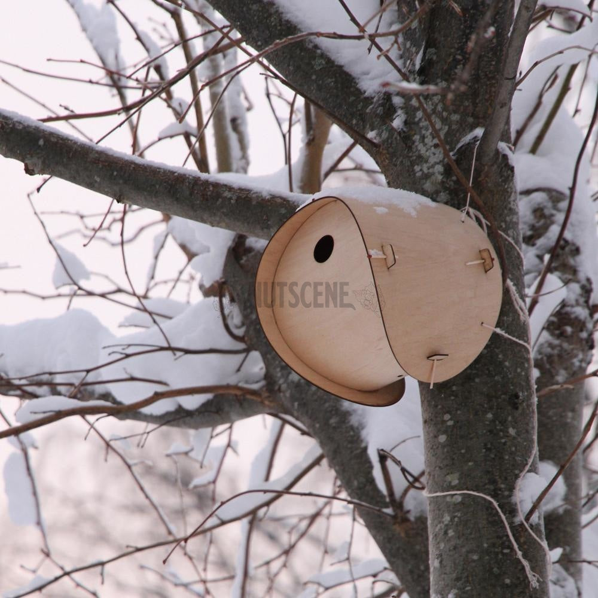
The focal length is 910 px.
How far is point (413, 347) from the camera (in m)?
0.868
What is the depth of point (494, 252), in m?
0.923
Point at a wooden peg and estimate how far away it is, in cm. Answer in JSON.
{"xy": [433, 365], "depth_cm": 88.1}
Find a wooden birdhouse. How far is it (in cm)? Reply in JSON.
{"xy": [377, 294], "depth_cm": 84.7}
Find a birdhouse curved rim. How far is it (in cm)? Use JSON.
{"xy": [273, 331], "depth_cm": 98.1}
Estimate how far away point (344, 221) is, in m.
0.906
